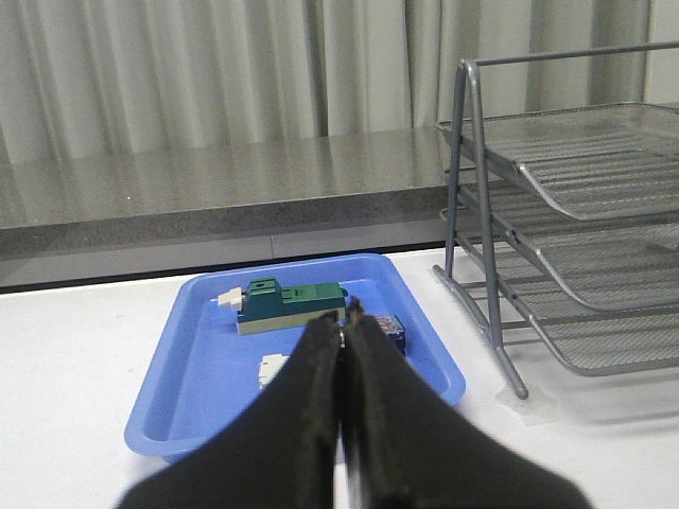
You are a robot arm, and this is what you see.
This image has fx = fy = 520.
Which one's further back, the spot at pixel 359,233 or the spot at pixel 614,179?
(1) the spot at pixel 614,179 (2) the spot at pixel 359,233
(2)
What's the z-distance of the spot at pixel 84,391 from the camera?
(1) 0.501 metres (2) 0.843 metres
(1)
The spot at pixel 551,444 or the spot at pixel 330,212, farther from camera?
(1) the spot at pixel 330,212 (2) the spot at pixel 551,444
(1)
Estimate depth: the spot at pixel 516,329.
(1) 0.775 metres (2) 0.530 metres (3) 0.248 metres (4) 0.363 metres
(2)
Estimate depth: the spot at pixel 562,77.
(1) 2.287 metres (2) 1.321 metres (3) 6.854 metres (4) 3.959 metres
(2)
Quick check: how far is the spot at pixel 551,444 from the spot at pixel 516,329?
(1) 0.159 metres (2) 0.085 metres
(1)
